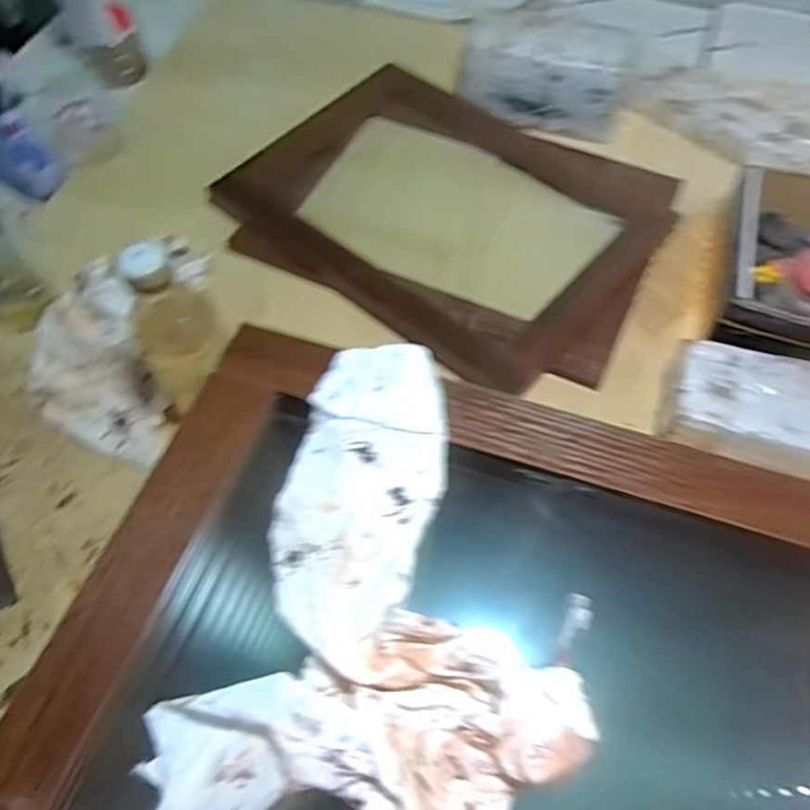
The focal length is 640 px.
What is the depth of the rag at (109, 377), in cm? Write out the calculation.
Edges: (81, 274), (149, 467)
Real span ≈ 20.9 cm
Apparent span = √((149 − 81)² + (467 − 274)²) = 205 px
Depth = focal length × real span / apparent span = 640 × 20.9 / 205 = 65.2 cm
